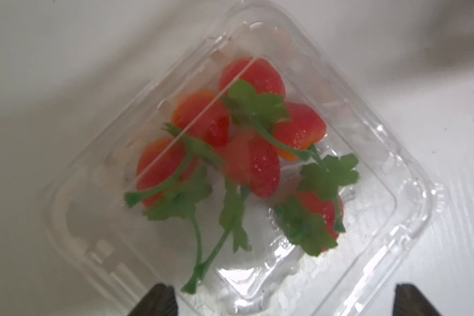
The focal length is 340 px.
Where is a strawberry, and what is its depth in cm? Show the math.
Position in the image: (261, 74)
Edges: (221, 72), (281, 77)
Apparent span = sqrt((281 - 221)**2 + (77 - 72)**2) = 60 px
Actual span ~ 2.4 cm
Depth = focal length * actual span / apparent span = 340 * 2.4 / 60 = 13.6 cm
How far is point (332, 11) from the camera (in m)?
0.158
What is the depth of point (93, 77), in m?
0.133
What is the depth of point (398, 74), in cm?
16.6
